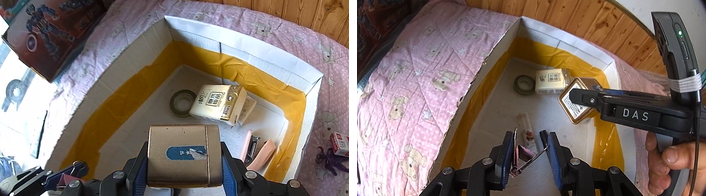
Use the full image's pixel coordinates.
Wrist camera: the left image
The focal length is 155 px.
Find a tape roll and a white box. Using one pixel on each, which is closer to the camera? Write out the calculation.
Tape roll: pixel (183, 102), depth ≈ 26.0 cm
White box: pixel (260, 53), depth ≈ 15.0 cm
Depths: 15.0 < 26.0
Answer: white box
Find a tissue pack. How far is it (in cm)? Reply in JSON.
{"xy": [217, 103], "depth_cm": 20.6}
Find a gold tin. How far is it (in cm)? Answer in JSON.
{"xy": [183, 156], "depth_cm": 10.0}
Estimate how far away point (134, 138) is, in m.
0.258
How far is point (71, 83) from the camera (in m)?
0.392
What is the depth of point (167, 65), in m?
0.261
